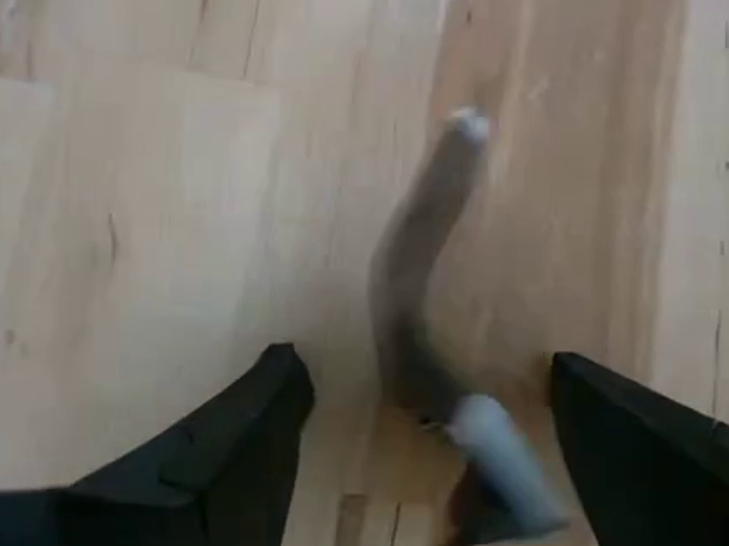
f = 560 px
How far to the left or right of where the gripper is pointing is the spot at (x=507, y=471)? Right: 1.3 cm.
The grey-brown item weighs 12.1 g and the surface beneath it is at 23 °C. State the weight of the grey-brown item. The grey-brown item weighs 12.1 g.
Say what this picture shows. A blurry, bent grey-brown item with a pale tip and a pale grey section lies on a light wooden surface, with two black gripper fingers on either side.
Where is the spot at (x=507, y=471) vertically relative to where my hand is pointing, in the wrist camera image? Down: 1.3 cm.
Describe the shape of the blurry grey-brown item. It is long and narrow with a bend along its length.
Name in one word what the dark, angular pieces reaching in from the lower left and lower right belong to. Gripper
